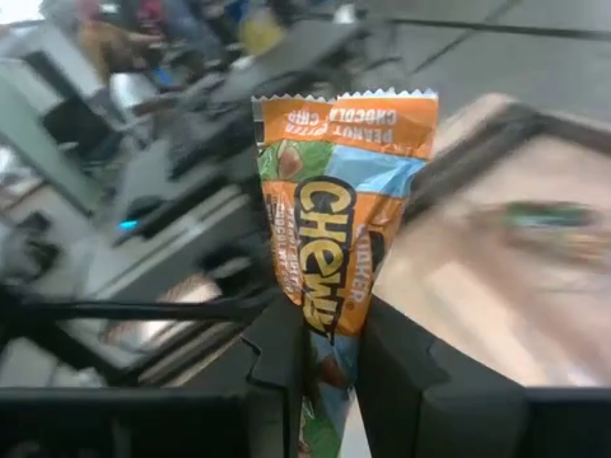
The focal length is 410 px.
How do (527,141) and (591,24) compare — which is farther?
(591,24)

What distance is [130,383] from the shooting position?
0.612m

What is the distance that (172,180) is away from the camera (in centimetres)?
105.4

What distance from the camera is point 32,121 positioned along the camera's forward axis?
139.51 inches

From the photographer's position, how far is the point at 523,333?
421 mm

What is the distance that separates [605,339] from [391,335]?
1.330ft

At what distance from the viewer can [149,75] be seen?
3.266m

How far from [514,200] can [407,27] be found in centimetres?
344.1

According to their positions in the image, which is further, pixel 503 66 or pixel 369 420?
pixel 503 66

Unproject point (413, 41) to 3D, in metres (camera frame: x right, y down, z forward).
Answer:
(0.824, -1.448, 3.208)

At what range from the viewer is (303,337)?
8.8 centimetres

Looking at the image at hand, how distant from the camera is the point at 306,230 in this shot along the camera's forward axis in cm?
8.5

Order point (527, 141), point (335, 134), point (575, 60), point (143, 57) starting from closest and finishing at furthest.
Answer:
point (335, 134) < point (527, 141) < point (575, 60) < point (143, 57)

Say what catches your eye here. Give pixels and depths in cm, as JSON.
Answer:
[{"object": "wrapped granola bar", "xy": [340, 229], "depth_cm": 8.3}]

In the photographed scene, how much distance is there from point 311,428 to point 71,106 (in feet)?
14.155

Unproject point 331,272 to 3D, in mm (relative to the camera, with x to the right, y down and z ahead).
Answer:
(5, 9, 85)

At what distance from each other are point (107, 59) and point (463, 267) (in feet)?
11.989

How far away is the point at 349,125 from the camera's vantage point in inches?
3.14
